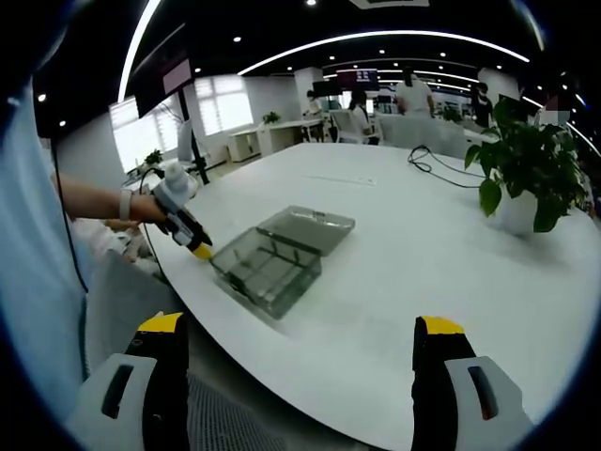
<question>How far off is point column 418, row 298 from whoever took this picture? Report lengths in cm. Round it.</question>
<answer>Close to 24 centimetres.</answer>
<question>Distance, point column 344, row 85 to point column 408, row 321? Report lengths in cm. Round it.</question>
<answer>~291 centimetres</answer>
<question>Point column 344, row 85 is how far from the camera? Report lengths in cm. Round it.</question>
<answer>Around 217 centimetres.</answer>
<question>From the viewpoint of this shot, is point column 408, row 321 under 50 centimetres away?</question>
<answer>Yes.</answer>
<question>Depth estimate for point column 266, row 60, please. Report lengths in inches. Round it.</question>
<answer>It's roughly 148 inches from the lens.</answer>
